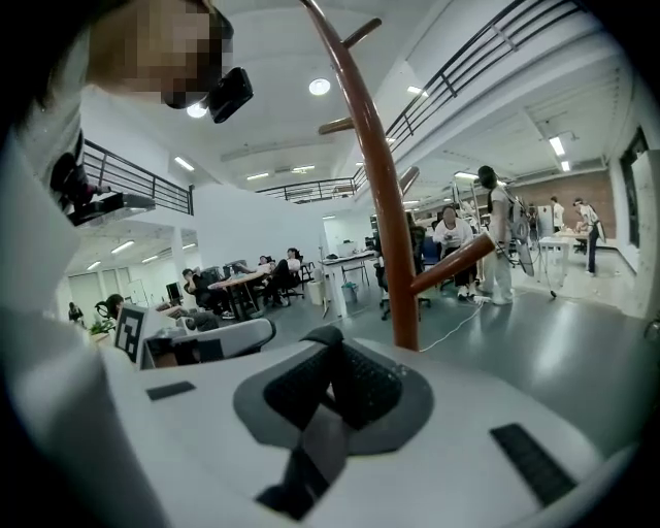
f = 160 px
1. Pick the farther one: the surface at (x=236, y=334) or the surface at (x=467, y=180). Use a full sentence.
Of the pair the surface at (x=236, y=334) and the surface at (x=467, y=180), the one farther out is the surface at (x=467, y=180).
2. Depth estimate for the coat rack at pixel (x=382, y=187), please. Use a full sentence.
The z-distance from the camera to the coat rack at pixel (x=382, y=187) is 152 mm.
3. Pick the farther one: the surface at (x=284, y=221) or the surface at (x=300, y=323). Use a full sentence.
Seen from the camera, of the surface at (x=284, y=221) and the surface at (x=300, y=323) the further one is the surface at (x=284, y=221).
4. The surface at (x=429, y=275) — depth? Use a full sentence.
Measured from the camera, the surface at (x=429, y=275) is 141 mm away.
